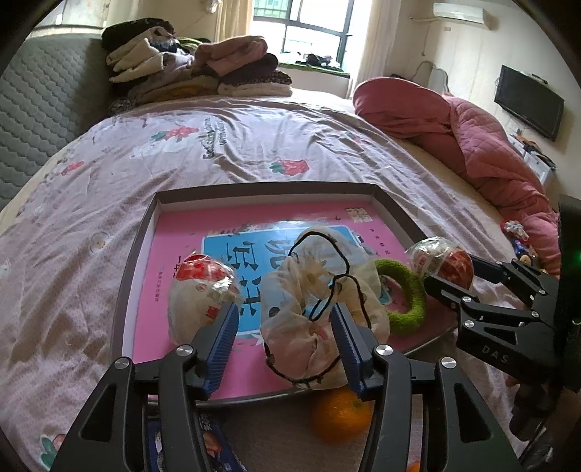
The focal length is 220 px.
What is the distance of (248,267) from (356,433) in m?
0.16

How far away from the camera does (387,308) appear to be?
18.7 centimetres

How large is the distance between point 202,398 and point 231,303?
0.183 ft

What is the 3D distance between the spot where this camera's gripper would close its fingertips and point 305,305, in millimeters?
19

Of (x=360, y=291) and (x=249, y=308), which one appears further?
(x=249, y=308)

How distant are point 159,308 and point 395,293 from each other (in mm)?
218

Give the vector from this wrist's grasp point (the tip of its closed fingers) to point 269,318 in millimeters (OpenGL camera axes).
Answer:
(-11, -8, -3)

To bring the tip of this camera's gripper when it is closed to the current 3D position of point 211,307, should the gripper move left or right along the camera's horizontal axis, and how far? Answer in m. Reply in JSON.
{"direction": "left", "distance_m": 0.044}

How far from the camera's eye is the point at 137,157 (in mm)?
336

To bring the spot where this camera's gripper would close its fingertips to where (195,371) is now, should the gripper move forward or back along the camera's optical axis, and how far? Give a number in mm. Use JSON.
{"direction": "back", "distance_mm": 61}

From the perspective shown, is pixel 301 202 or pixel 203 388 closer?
pixel 203 388

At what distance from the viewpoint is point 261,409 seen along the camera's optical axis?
122mm

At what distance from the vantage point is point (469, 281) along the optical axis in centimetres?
15.1

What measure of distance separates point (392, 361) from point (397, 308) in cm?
13.5

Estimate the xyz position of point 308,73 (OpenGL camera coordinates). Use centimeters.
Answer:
(26.5, 214.9, -211.8)

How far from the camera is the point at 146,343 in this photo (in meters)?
0.14

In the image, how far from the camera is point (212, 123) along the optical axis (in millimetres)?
480

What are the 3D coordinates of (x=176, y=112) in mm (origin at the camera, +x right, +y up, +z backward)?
(-352, 435, -552)

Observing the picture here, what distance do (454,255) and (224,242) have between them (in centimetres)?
22.5

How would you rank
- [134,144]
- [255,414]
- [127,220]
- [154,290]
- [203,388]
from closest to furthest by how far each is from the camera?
[203,388]
[255,414]
[154,290]
[127,220]
[134,144]

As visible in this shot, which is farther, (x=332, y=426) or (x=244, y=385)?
(x=244, y=385)

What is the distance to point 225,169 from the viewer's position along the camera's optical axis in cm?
33.4

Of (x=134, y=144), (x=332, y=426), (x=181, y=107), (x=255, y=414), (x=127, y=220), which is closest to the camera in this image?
(x=332, y=426)

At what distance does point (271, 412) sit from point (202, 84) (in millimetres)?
1253

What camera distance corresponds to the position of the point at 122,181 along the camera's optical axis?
0.921ft

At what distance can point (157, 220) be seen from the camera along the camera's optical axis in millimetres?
231

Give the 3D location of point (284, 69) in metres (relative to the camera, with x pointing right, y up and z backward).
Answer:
(-0.031, 2.145, -2.040)
